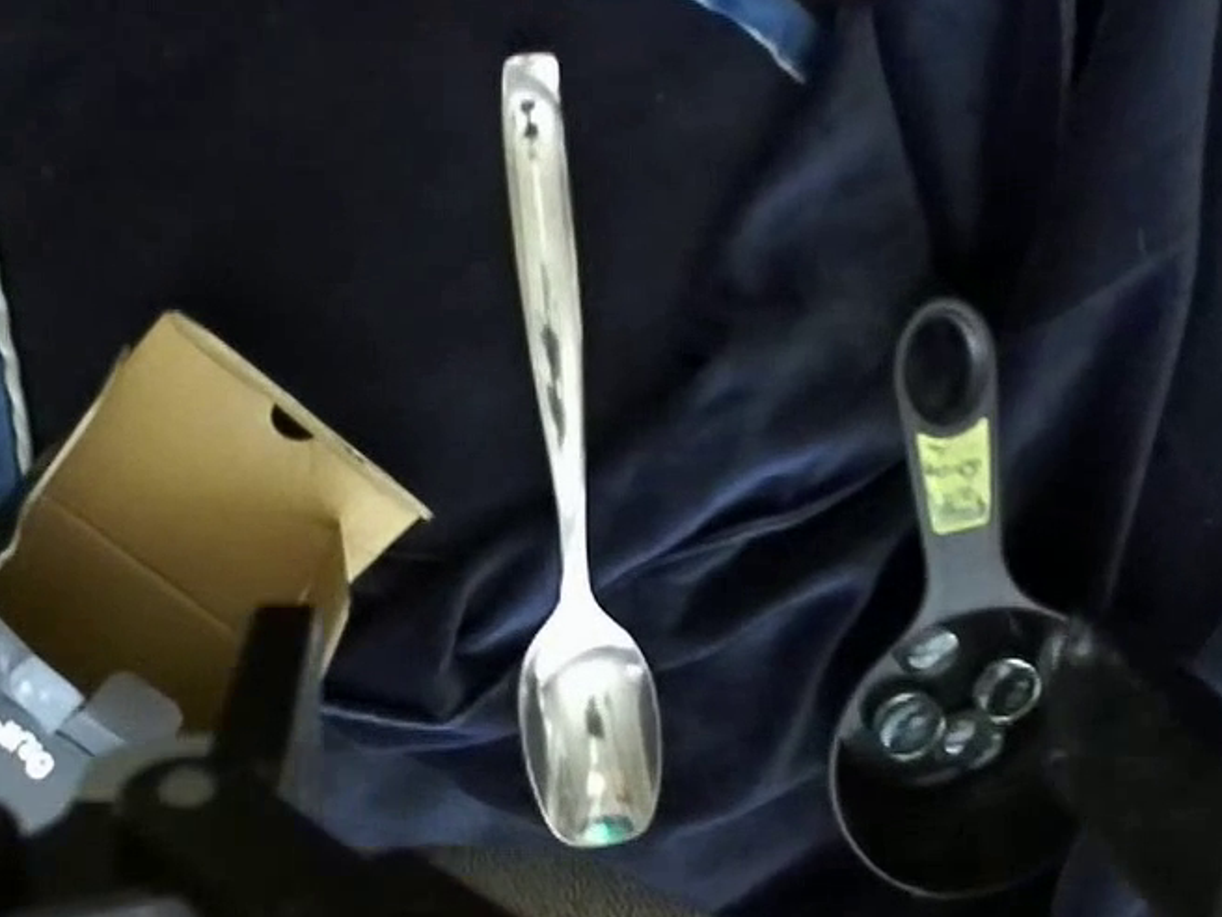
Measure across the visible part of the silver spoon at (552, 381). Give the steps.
Physical span ≈ 20.5 cm
Endpoints: (516, 56), (604, 847)
Span in pixels = √((604 − 516)² + (847 − 56)²) = 796 px
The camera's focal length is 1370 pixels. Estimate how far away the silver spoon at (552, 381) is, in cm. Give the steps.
Depth = focal length × physical span / span in pixels = 1370 × 20.5 / 796 = 35.3 cm
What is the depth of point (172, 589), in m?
0.378
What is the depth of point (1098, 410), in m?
0.342
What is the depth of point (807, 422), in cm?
35.3
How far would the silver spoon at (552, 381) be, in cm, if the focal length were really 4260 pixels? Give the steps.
Depth = focal length × physical span / span in pixels = 4260 × 20.5 / 796 = 109.7 cm
